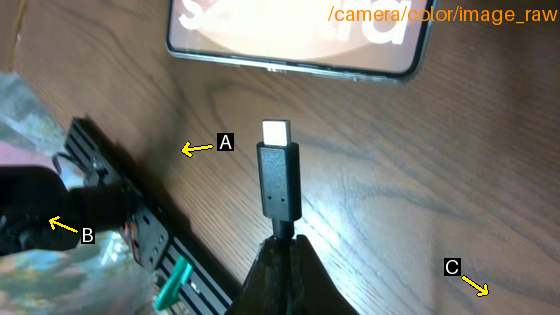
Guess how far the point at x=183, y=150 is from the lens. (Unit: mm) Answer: 373
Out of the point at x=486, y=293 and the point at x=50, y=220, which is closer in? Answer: point at x=486, y=293
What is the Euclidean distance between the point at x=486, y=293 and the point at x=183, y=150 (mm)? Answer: 342
